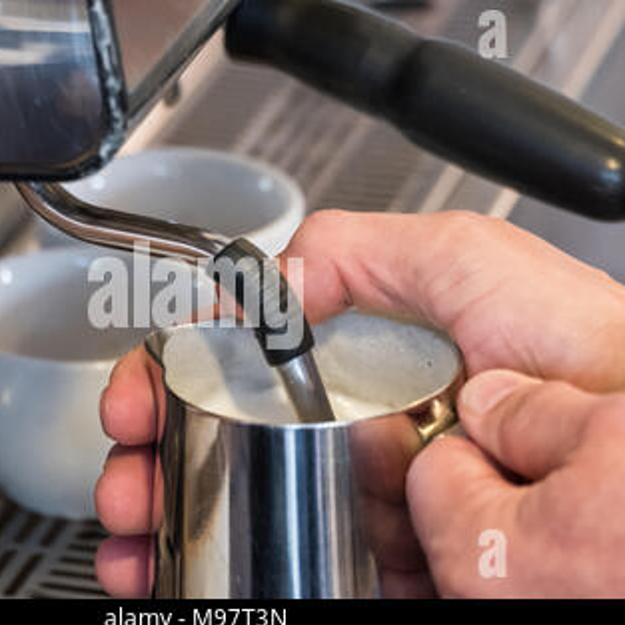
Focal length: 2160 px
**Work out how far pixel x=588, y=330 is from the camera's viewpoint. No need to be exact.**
23 inches

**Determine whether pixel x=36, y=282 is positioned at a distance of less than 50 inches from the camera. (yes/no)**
Yes

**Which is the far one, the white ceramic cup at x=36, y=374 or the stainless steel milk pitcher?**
The white ceramic cup

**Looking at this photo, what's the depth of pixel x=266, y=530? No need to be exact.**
21 inches

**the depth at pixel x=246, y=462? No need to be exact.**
21 inches

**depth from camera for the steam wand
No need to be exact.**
22 inches

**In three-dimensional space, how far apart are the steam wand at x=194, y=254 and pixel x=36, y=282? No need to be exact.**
8 inches

